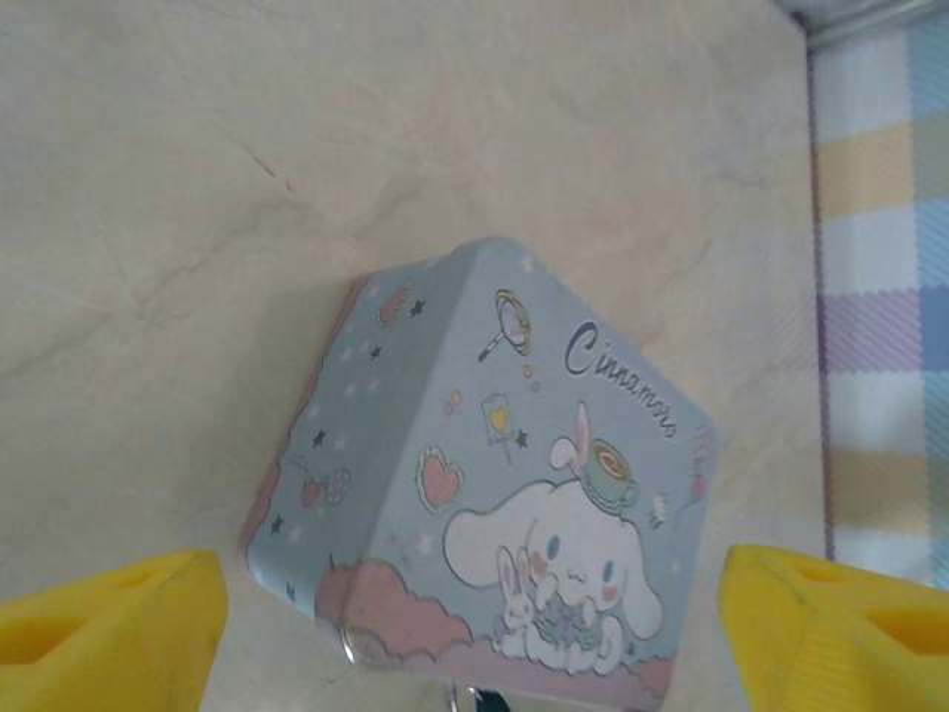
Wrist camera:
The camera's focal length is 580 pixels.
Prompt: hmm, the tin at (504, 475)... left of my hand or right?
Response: Confirmed: right.

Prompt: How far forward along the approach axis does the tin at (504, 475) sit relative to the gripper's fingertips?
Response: Close to 0.077 m.

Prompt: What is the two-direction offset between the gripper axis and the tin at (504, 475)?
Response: It's 0.011 m right and 0.038 m down.

